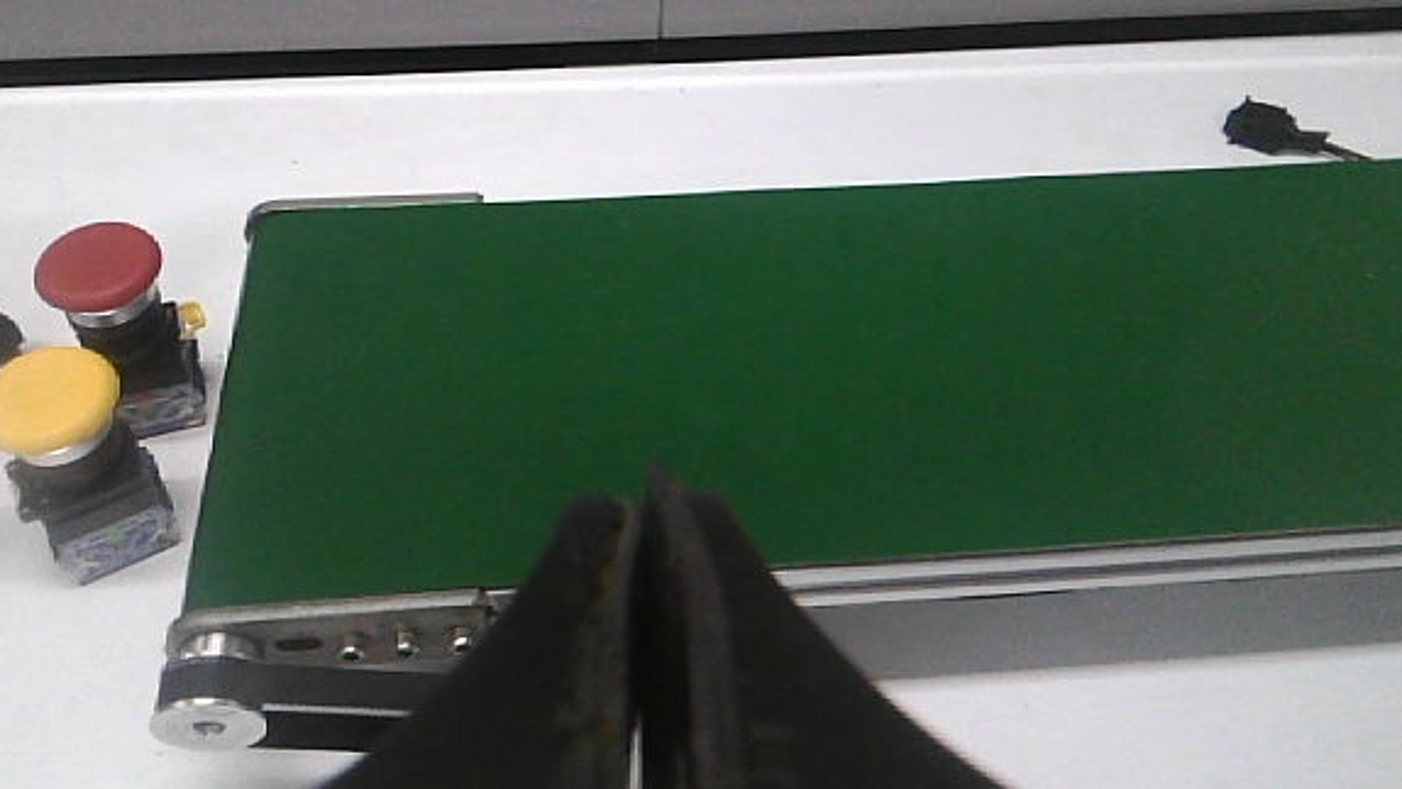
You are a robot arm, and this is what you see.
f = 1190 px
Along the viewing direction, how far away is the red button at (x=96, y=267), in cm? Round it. roughly 38 centimeters
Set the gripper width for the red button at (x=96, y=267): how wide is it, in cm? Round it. roughly 4 centimeters
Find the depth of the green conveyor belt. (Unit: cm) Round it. roughly 37 centimeters
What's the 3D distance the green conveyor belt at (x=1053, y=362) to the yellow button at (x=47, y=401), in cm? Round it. roughly 30 centimeters
